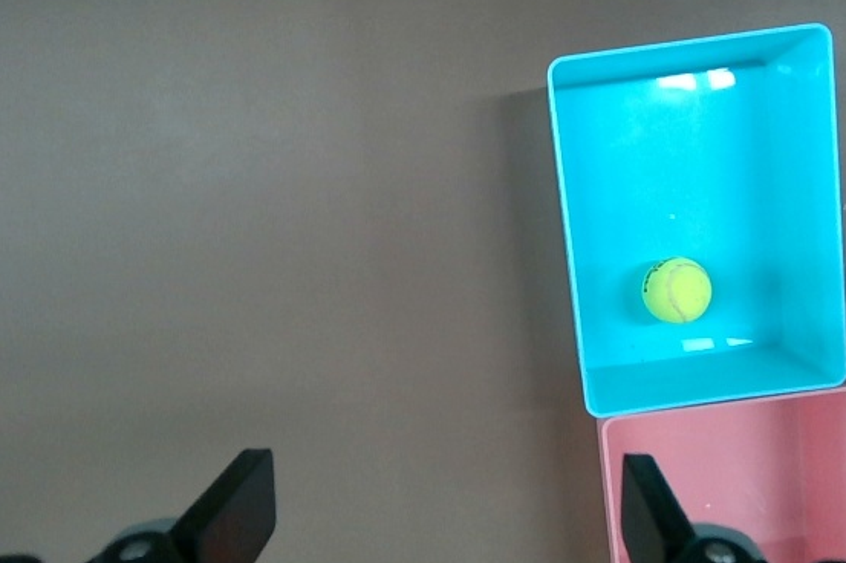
the tennis ball_width ... 2.5 inches.
3D distance between the blue bin located at 696,146 and the tennis ball located at 676,288 ... 6.0 inches.
